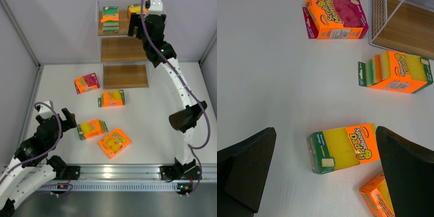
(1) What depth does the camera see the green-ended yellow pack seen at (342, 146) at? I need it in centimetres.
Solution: 31.0
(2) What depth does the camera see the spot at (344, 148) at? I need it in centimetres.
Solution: 30.9
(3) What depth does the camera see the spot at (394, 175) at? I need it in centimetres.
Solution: 10.9
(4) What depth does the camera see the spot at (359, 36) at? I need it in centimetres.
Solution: 46.9
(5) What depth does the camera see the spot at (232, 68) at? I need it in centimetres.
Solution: 37.0
